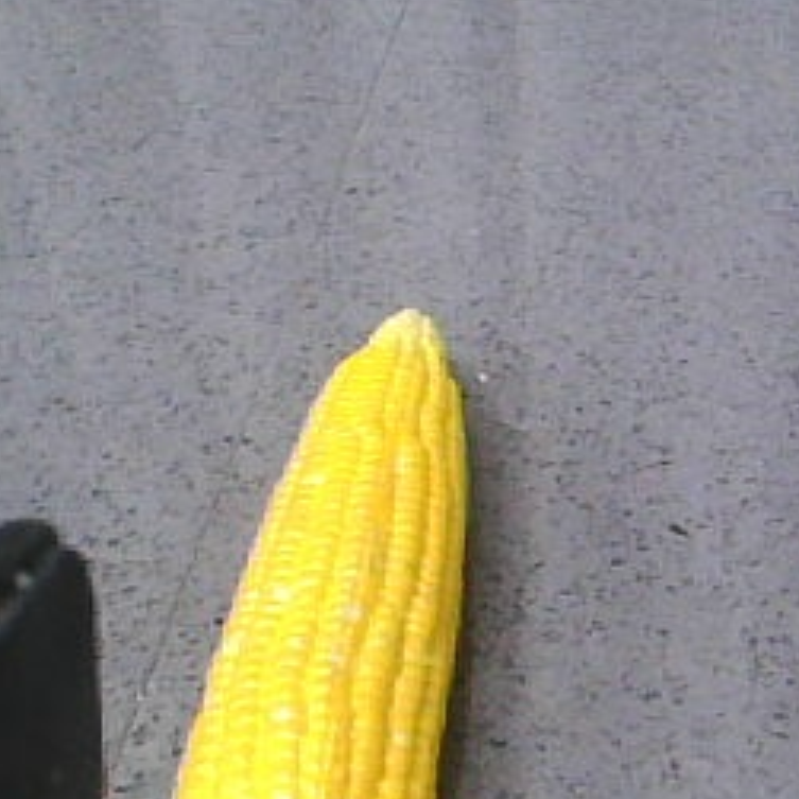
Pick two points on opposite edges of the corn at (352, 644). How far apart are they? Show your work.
Actual size ≈ 4.8 cm
Edge pixels: (232, 612), (450, 670)
Size in the image = sqrt((450 - 232)^2 + (670 - 612)^2) = 226 px
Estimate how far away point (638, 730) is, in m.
0.359
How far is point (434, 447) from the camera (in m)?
0.382
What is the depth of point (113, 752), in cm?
35.5
